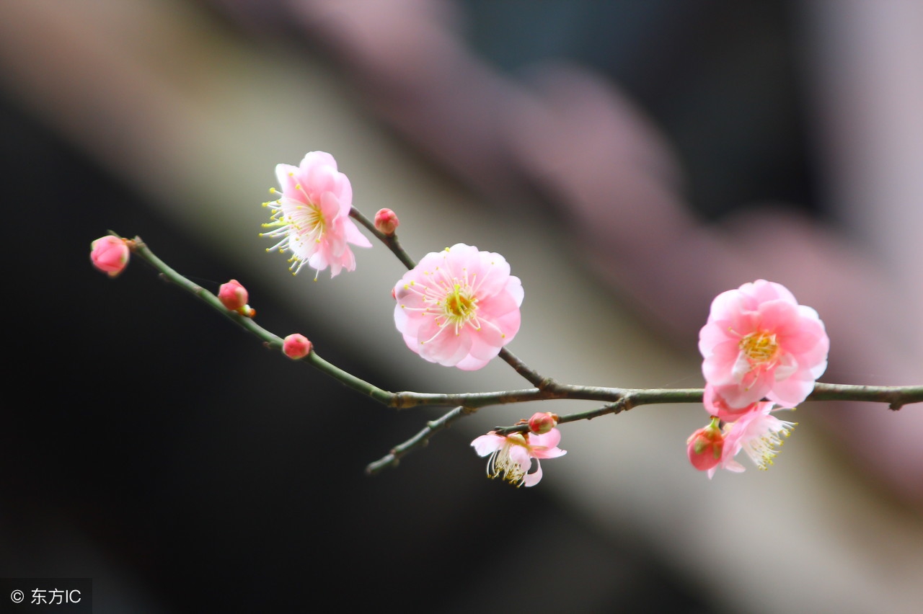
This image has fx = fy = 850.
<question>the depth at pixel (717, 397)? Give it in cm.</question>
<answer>It's about 15.3 centimeters away.</answer>
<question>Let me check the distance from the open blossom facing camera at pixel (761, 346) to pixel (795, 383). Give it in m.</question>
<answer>Close to 0.009 meters.</answer>
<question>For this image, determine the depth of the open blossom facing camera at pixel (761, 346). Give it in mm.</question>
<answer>The depth is 155 millimeters.</answer>
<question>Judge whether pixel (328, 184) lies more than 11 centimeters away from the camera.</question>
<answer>yes</answer>
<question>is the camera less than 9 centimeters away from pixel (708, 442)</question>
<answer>no</answer>
